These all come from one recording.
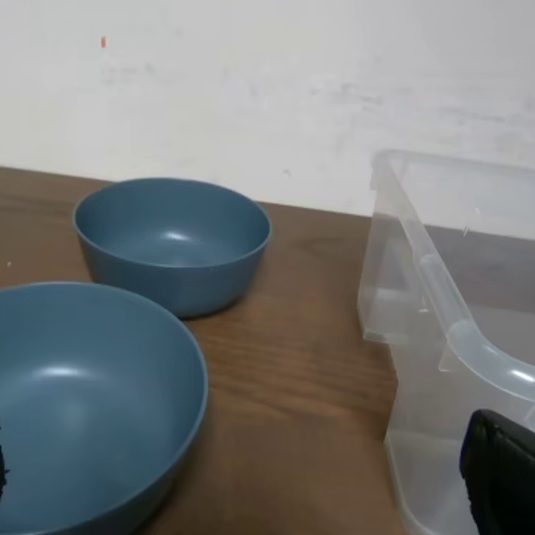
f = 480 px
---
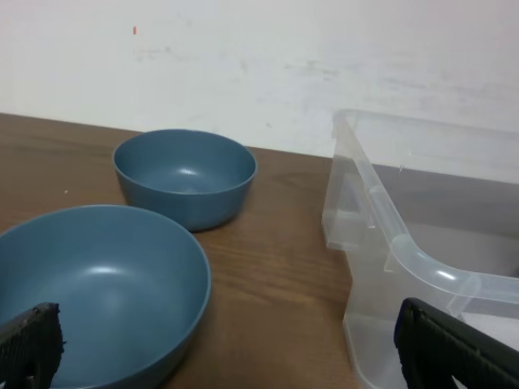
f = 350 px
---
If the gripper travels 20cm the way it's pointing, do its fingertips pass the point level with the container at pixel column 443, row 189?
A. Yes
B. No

B. No

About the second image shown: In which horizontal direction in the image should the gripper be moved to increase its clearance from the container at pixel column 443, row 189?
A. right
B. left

B. left

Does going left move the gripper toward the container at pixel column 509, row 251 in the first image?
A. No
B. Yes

A. No

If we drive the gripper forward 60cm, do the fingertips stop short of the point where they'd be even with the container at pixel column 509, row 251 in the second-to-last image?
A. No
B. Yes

A. No

